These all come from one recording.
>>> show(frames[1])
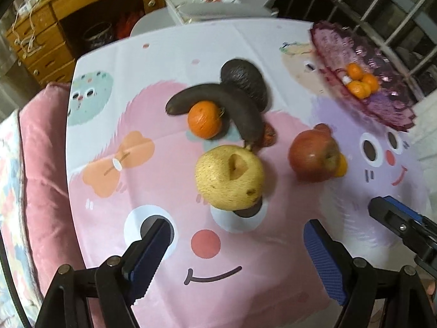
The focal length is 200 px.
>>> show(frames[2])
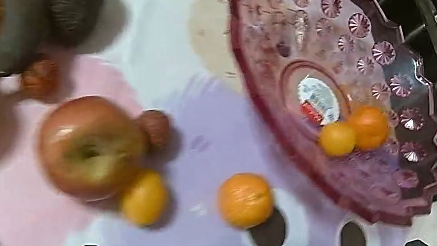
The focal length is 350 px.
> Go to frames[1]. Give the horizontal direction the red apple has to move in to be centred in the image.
Left.
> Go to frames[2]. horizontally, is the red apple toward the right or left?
Left.
